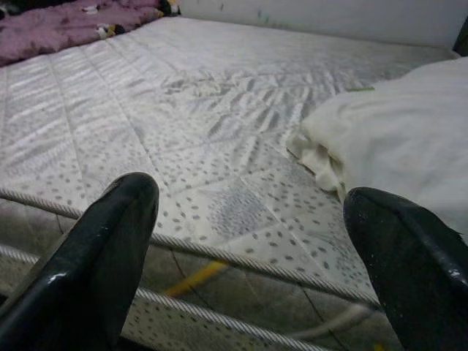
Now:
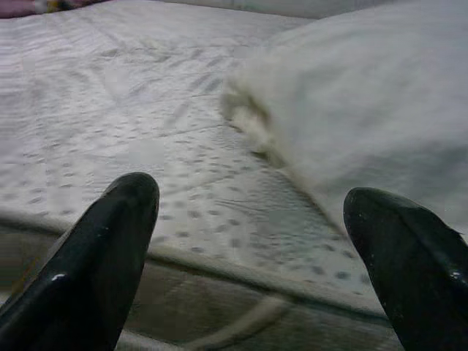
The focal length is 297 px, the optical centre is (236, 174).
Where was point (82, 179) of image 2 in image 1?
[204, 211]
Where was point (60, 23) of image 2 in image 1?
[123, 50]
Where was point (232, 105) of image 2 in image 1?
[301, 147]
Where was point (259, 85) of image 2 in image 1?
[334, 142]
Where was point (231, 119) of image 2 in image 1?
[300, 158]
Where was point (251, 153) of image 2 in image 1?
[322, 190]
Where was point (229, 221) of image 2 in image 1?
[319, 248]
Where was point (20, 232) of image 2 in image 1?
[177, 252]
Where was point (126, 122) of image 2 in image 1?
[217, 159]
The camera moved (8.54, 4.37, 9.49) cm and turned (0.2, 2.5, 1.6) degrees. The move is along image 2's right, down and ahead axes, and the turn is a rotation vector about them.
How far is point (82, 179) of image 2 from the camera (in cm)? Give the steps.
Match in image 1: (204, 211)
Lens distortion: small
Without the rotation = (204, 211) rotated by (-0.2, -2.5, -1.6) degrees = (192, 213)
Parallax in x = 192 - 82 = 110 px
Pixels from centre = 192 - 236 = -44 px
Depth = (focal length * move right - pixels from centre * move ahead) / parallax = (297 * 8.54 - (-44) * 9.49) / 110 = (2536.38 - (-417.56)) / 110 = 2953.94 / 110 = 26.9 cm
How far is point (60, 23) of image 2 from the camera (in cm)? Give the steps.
Match in image 1: (123, 50)
Lens distortion: small
Without the rotation = (123, 50) rotated by (-0.2, -2.5, -1.6) degrees = (105, 52)
Parallax in x = 105 - 60 = 45 px
Pixels from centre = 105 - 236 = -131 px
Depth = (focal length * move right - pixels from centre * move ahead) / parallax = (297 * 8.54 - (-131) * 9.49) / 45 = (2536.38 - (-1243.19)) / 45 = 3779.57 / 45 = 84.0 cm
